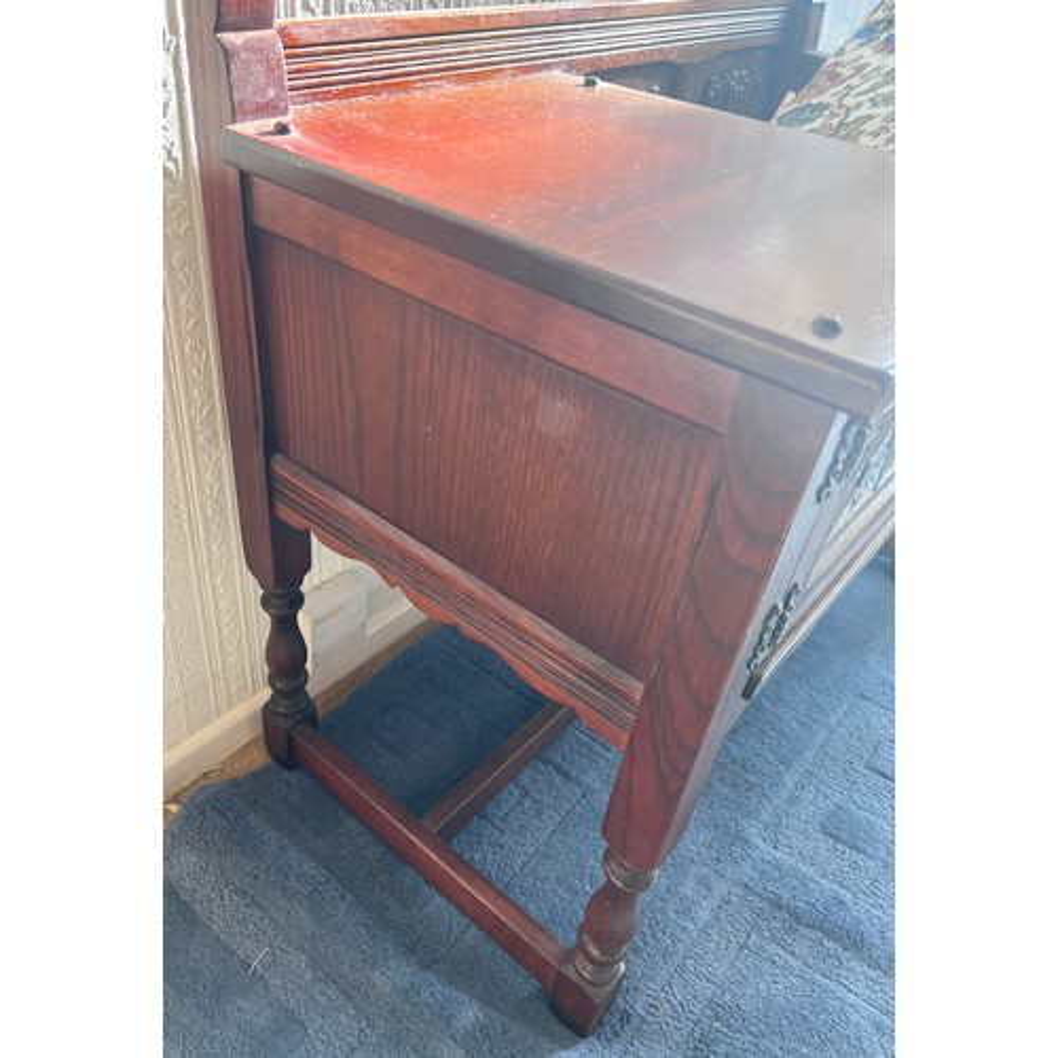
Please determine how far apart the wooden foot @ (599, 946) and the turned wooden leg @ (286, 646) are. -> Measured point to point, the wooden foot @ (599, 946) and the turned wooden leg @ (286, 646) are 37.6 centimetres apart.
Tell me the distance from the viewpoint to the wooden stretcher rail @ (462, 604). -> The camera is separated from the wooden stretcher rail @ (462, 604) by 87.0 centimetres.
